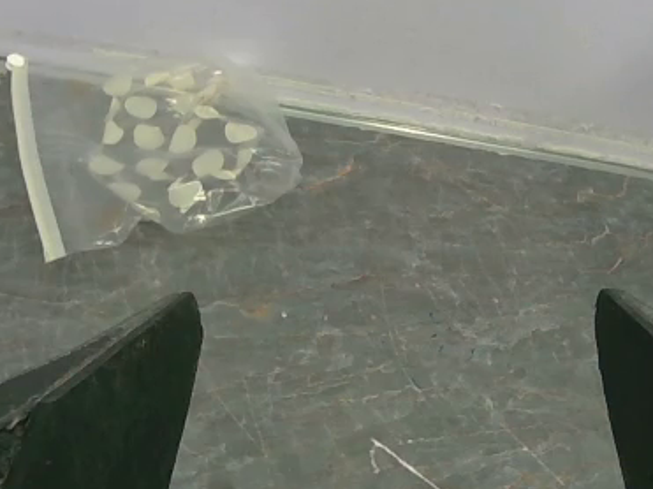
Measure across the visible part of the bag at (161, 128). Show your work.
True span ~ 24.3 cm
Opposite edges: (22, 160), (274, 104)
Span in pixels = sqrt((274 - 22)**2 + (160 - 104)**2) = 258 px
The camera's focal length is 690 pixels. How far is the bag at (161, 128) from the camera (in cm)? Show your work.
Distance from the camera = focal length * true span / span in pixels = 690 * 24.3 / 258 = 65.0 cm
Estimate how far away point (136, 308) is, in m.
0.51
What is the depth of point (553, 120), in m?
0.82
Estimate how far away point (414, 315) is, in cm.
57.4
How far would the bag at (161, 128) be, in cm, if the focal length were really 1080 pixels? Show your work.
Distance from the camera = focal length * true span / span in pixels = 1080 * 24.3 / 258 = 101.7 cm
